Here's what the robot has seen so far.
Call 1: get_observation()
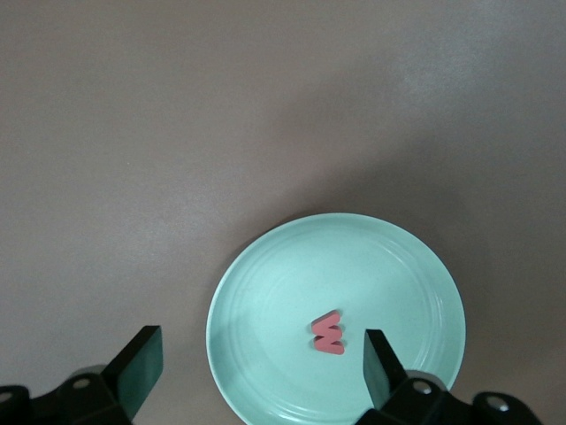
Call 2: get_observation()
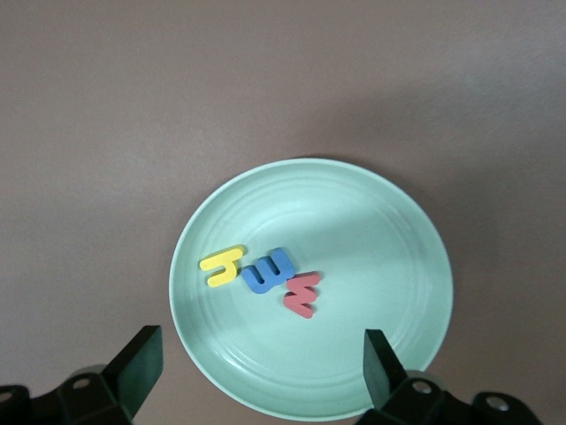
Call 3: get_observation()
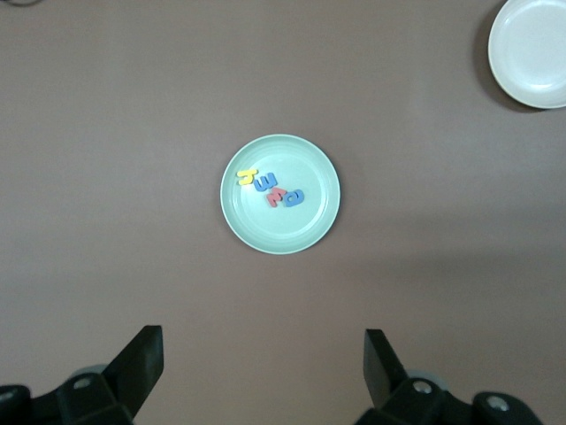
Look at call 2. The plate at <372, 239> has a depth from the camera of two hundred fifty-one millimetres.
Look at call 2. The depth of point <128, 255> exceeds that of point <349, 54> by forty millimetres.
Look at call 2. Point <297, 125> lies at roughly two hundred forty-three millimetres from the camera.
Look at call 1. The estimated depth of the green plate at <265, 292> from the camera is two hundred eighty millimetres.
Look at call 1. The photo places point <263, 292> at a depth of two hundred eighty millimetres.
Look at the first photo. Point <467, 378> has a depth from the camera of two hundred ninety-five millimetres.
